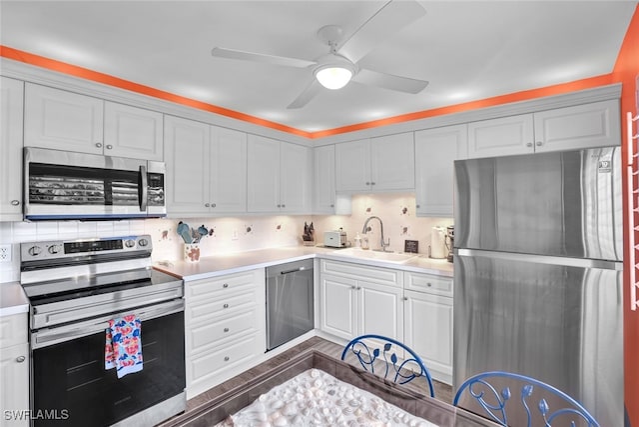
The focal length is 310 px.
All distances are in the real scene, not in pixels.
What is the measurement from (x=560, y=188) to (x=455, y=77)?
1135mm

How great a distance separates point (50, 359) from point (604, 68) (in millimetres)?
4040

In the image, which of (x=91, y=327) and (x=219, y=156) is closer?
(x=91, y=327)

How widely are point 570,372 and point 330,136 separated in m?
2.92

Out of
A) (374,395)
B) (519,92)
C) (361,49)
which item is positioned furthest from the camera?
(519,92)

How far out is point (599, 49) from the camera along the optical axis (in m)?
1.99

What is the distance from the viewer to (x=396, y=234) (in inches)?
137

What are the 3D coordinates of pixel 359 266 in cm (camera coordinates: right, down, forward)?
(40, 52, 304)

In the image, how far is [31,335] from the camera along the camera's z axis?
1.64m

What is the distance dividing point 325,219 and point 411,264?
1.66 metres

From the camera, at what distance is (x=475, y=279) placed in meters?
2.13

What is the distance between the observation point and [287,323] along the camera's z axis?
310 centimetres

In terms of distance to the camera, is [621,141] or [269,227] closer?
[621,141]

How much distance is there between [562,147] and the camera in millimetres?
2264

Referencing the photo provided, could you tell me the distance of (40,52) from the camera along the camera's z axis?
2037 millimetres

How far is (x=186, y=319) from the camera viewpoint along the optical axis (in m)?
2.32

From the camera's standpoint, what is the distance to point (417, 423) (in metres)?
1.02

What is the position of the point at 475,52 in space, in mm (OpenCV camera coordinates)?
(1022, -1051, 2021)

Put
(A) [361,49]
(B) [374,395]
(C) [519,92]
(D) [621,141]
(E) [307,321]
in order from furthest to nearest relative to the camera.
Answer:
(E) [307,321]
(C) [519,92]
(D) [621,141]
(A) [361,49]
(B) [374,395]

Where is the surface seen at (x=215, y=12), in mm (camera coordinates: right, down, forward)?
(-555, -1067, 1645)

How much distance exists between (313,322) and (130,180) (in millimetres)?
2239

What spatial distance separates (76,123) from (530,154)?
2963 mm

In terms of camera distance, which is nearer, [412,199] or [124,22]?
[124,22]
